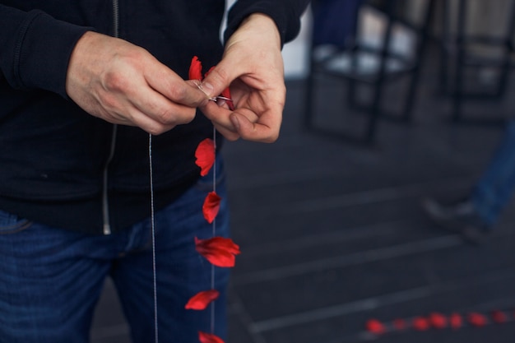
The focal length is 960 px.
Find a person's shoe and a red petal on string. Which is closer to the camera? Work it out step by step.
Person's shoe: at (457, 219), depth ≈ 298.7 cm
Red petal on string: at (218, 251), depth ≈ 137.6 cm
Compare the depths: 137.6 < 298.7
Closer to the camera: red petal on string
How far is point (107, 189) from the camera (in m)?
1.338
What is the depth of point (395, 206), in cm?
316.3
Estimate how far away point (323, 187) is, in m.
3.297
